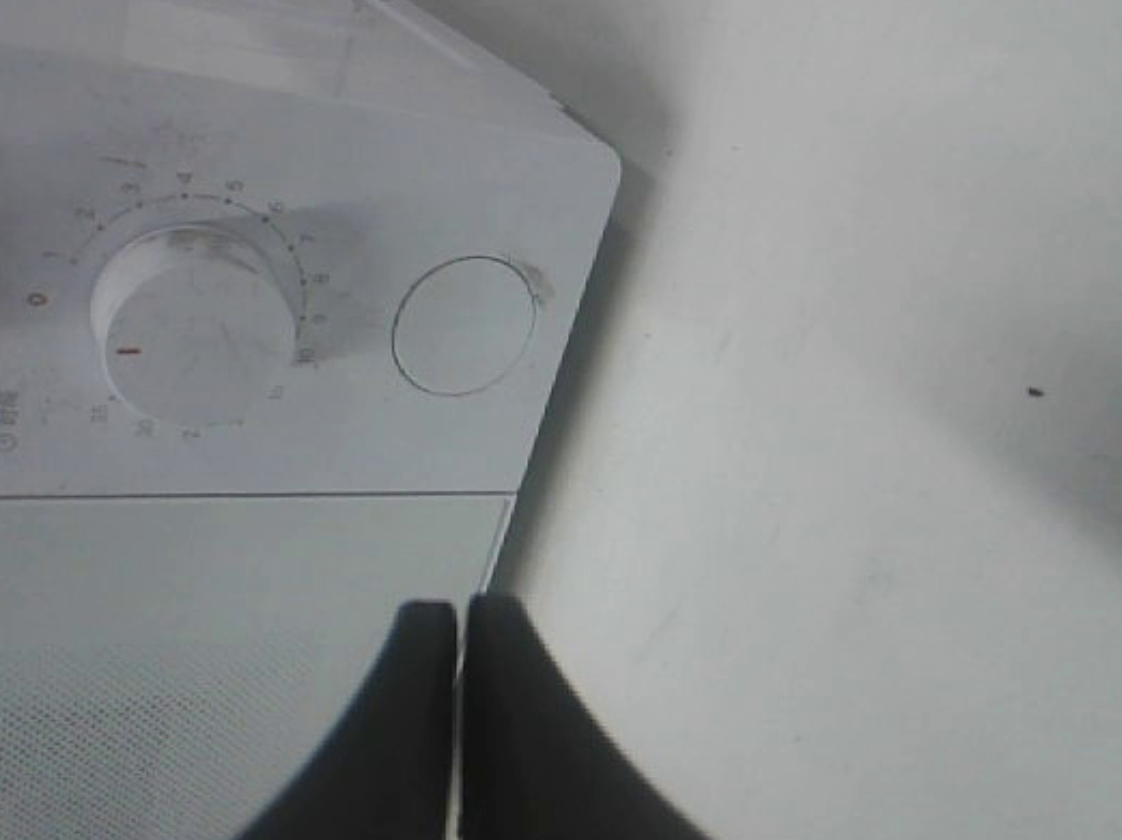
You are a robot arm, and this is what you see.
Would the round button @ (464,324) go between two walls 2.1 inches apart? yes
